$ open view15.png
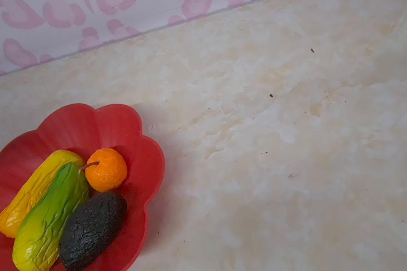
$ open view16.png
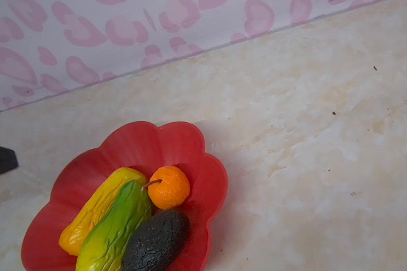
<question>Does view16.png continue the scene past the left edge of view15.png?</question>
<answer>yes</answer>
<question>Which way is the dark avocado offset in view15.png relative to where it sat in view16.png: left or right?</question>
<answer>left</answer>
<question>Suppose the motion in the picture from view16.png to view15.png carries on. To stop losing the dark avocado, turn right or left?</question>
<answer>left</answer>
